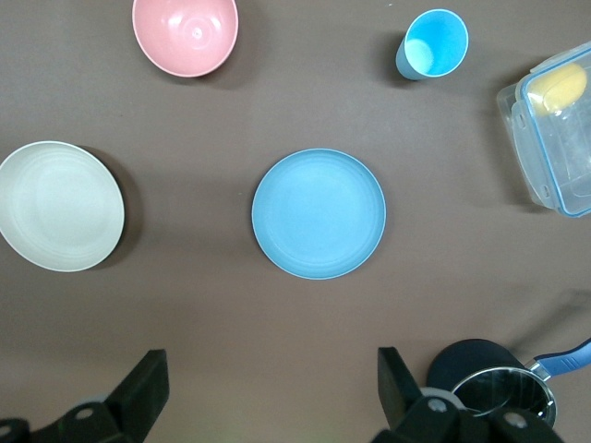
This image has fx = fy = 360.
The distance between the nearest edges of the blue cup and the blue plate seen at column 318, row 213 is 12.9 cm.
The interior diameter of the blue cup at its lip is 7.1 cm.
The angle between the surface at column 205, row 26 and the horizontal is 3°.
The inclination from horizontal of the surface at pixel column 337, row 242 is 1°.
